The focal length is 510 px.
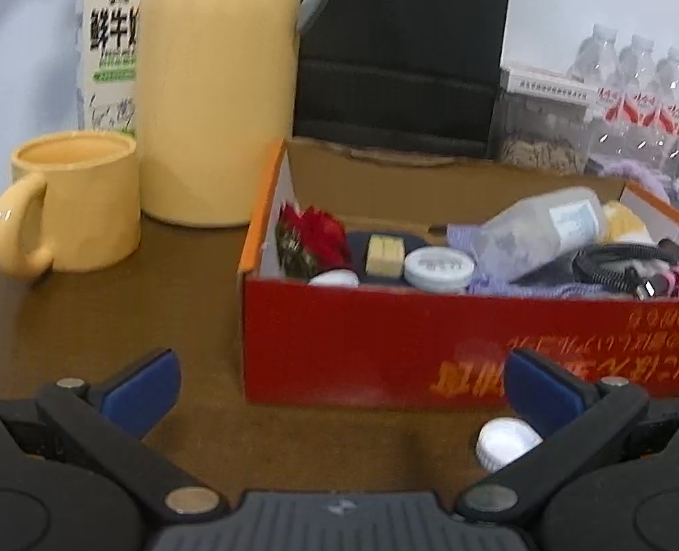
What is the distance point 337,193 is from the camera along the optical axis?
418 mm

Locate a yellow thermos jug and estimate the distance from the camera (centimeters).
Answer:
(217, 58), 34.2 centimeters

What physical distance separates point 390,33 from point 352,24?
0.040 meters

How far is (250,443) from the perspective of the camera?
8.41 inches

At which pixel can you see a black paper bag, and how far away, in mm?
(407, 10), 459 mm

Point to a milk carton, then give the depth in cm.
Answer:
[108,43], 41.5 cm

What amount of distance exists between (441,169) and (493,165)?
0.046 metres

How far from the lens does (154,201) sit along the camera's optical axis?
393mm

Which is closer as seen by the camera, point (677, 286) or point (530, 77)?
point (677, 286)

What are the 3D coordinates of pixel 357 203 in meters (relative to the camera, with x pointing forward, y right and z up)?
(0.424, 0.015, 0.060)

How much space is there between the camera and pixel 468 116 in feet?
1.642

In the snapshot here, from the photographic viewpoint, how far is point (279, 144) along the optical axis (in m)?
0.371

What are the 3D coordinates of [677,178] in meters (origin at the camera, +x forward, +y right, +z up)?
(0.614, 0.494, 0.131)

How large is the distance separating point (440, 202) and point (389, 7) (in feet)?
0.698

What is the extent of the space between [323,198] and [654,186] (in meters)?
0.325

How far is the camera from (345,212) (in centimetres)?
42.7

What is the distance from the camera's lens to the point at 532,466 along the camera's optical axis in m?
0.069

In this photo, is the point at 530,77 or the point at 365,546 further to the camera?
the point at 530,77

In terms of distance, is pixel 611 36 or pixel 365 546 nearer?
pixel 365 546

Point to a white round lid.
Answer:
(506, 442)

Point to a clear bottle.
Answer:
[547, 221]

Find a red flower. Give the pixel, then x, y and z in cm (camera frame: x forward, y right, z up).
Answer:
(309, 235), at (28.2, -1.7, 2.2)

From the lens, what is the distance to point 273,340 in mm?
214
